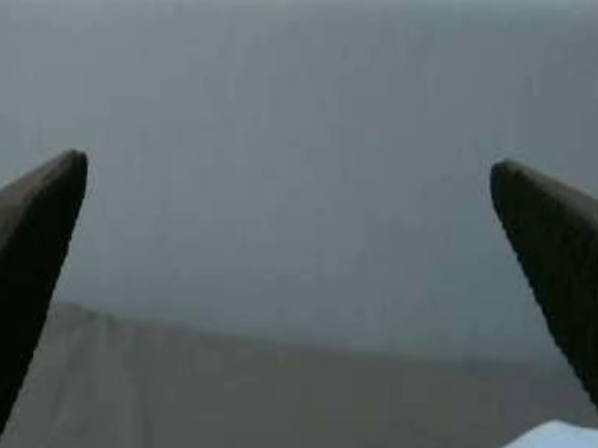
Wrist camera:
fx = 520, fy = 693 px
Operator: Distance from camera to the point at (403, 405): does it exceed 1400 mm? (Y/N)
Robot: N.
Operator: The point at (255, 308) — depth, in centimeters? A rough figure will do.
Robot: 73 cm.
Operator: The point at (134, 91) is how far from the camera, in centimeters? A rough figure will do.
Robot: 64 cm.
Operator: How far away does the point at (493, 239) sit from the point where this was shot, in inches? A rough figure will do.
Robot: 27 in.
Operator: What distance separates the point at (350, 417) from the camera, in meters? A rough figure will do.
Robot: 0.55 m.
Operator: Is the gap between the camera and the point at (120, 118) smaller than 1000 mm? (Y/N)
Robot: Y.
